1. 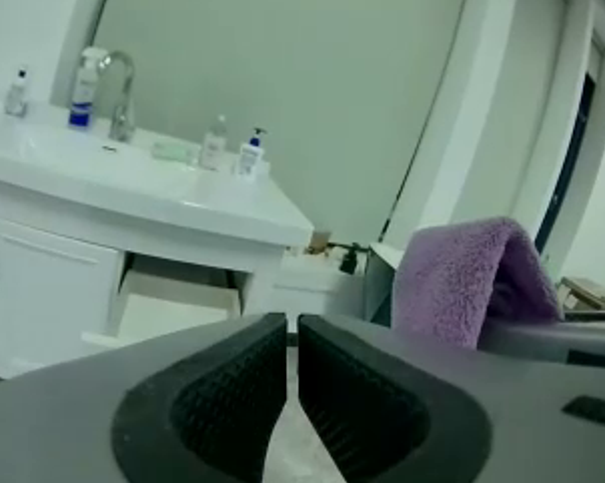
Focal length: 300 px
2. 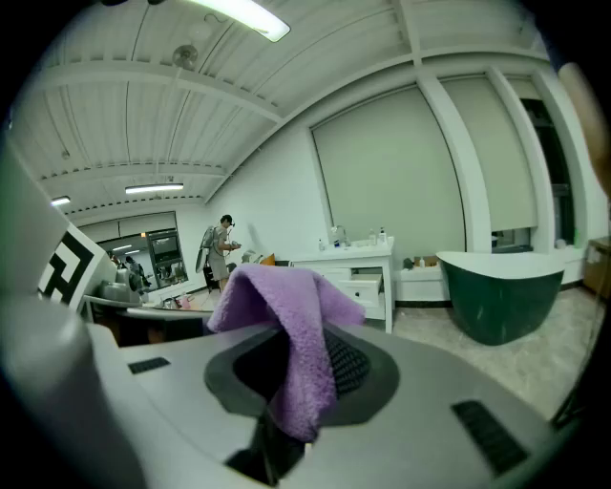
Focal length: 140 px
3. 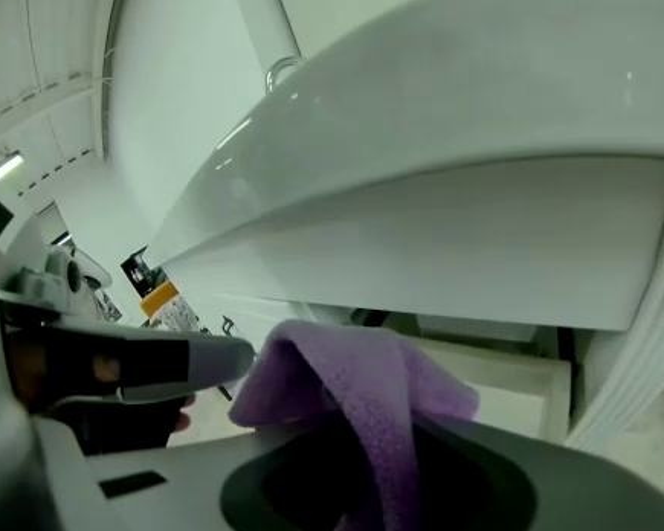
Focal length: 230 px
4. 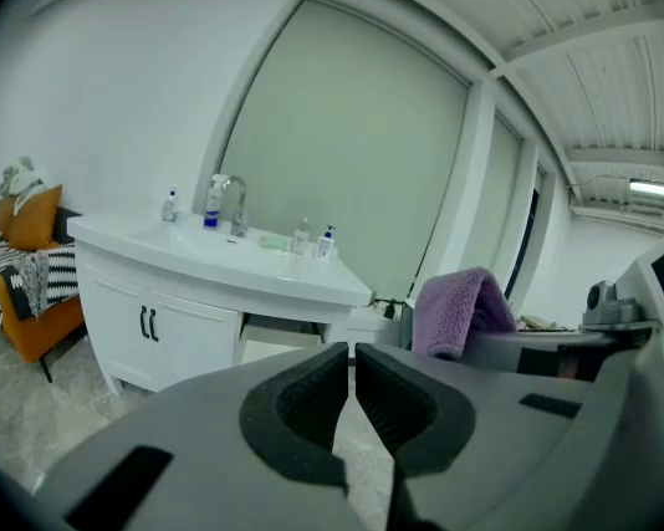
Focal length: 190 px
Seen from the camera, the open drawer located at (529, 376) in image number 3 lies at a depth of 14 centimeters.
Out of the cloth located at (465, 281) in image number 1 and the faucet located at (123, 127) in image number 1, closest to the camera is the cloth.
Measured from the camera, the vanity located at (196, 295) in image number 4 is 48 centimeters away.
